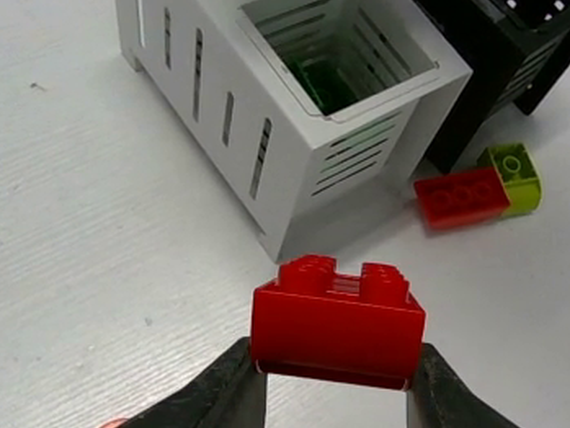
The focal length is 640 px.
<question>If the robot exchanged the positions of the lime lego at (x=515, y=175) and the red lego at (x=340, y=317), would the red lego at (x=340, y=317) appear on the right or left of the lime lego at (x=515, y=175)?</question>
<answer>right</answer>
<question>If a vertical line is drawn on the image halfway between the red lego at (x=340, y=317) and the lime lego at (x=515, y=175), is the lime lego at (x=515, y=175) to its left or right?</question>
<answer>right</answer>
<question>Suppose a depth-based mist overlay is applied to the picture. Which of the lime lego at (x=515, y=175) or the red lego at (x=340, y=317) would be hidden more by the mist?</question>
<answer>the lime lego</answer>
